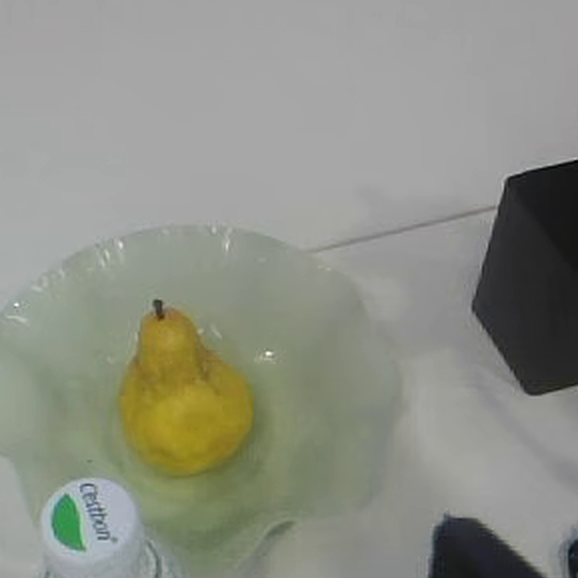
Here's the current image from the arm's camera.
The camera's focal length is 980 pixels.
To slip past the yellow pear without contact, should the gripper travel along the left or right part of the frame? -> Right.
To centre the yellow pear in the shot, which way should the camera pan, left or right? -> Left.
